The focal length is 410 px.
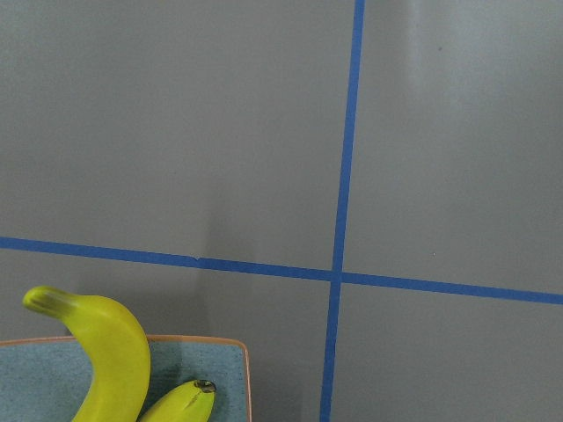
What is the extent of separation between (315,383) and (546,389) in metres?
0.233

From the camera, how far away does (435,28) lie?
17.11 inches

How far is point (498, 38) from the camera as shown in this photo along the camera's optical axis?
440 mm

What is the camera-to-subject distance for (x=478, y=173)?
1.382ft

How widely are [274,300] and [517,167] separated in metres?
0.287

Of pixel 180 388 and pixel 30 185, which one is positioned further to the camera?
pixel 30 185

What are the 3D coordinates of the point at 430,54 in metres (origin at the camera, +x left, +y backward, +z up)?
(-0.157, -0.431, 0.167)

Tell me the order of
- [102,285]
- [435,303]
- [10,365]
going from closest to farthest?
[10,365] < [102,285] < [435,303]

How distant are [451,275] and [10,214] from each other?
1.394ft

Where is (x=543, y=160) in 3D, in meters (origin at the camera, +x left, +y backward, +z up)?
(-0.276, -0.430, 0.055)

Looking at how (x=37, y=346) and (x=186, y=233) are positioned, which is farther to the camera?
(x=186, y=233)

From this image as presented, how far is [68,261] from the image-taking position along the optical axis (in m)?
0.375

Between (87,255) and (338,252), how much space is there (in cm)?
23.5

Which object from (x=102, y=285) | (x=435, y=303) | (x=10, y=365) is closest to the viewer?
(x=10, y=365)

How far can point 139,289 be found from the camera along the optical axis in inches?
14.87

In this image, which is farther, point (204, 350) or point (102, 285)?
point (102, 285)

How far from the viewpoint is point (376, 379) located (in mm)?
388

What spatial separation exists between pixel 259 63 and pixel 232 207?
148 mm

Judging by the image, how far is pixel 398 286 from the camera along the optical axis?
0.401 metres

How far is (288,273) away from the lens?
392 mm

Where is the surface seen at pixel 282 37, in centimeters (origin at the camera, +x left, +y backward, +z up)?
(-0.1, -41.8, 18.0)

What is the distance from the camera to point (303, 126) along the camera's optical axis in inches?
16.13

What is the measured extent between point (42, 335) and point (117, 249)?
9.9 centimetres
